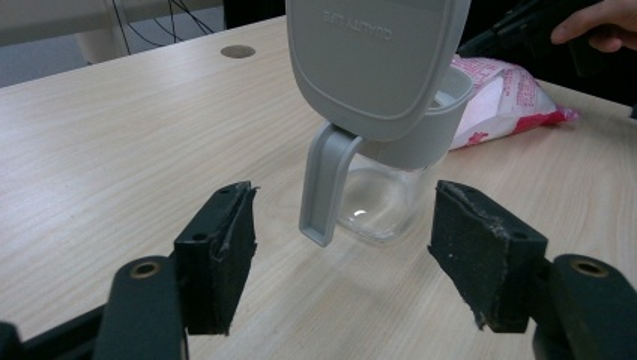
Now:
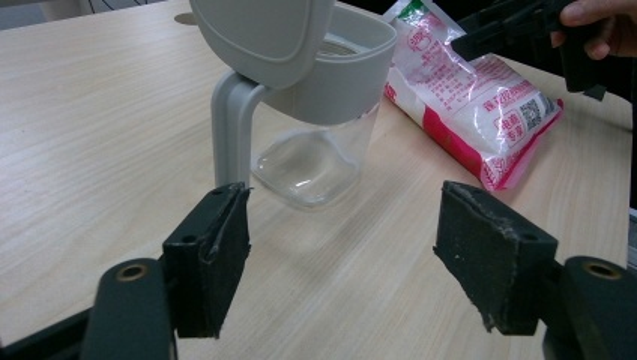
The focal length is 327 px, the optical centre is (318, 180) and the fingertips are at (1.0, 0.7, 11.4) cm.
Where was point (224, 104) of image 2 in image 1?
[319, 153]
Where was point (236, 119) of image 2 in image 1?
[334, 169]
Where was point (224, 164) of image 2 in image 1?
[310, 208]
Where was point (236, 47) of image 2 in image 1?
[337, 103]
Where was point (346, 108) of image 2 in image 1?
[430, 155]
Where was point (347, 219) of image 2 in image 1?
[418, 254]
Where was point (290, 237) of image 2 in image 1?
[367, 273]
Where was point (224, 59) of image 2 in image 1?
[320, 111]
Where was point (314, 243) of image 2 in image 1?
[391, 279]
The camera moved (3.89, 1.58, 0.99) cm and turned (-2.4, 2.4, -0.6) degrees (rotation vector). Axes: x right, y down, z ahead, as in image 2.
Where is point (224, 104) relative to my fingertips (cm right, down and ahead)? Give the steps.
In image 1: (319, 153)
Lens distortion: small
Corrected for the turn = (319, 153) rotated by (2.4, -2.4, 0.6) degrees = (306, 139)
Parallax in x = 306 − 224 = 82 px
Pixels from centre = 306 − 318 = -12 px
Depth = (focal length × move right − pixels from centre × move ahead) ÷ parallax = (327 × 3.89 − (-12) × 0.99) ÷ 82 = (1272.03 − (-11.88)) ÷ 82 = 1283.91 ÷ 82 = 15.7 cm
Right of the camera = (x − centre x) × depth ÷ focal length = (224 − 318) × 15.7 ÷ 327 = -4.5 cm
Down from the camera = (y − centre y) × depth ÷ focal length = (104 − 180) × 15.7 ÷ 327 = -3.6 cm
Offset = (right, down, depth) − fingertips = (-4.5, -3.6, 15.7) − (1.0, 0.7, 11.4) = (-5.5, -4.3, 4.3) cm
Would closing now pinch that exact spot? no
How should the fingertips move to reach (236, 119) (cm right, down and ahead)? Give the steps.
In image 1: (334, 169)
Lens distortion: small
Corrected for the turn = (334, 169) rotated by (2.4, -2.4, 0.6) degrees = (320, 155)
Parallax in x = 320 − 236 = 84 px
Pixels from centre = 320 − 318 = 2 px
Depth = (focal length × move right − pixels from centre × move ahead) ÷ parallax = (327 × 3.89 − 2 × 0.99) ÷ 84 = (1272.03 − 1.98) ÷ 84 = 1270.05 ÷ 84 = 15.1 cm
Right of the camera = (x − centre x) × depth ÷ focal length = (236 − 318) × 15.1 ÷ 327 = -3.8 cm
Down from the camera = (y − centre y) × depth ÷ focal length = (119 − 180) × 15.1 ÷ 327 = -2.8 cm
Offset = (right, down, depth) − fingertips = (-3.8, -2.8, 15.1) − (1.0, 0.7, 11.4) = (-4.8, -3.5, 3.7) cm
Would closing now pinch that exact spot? no
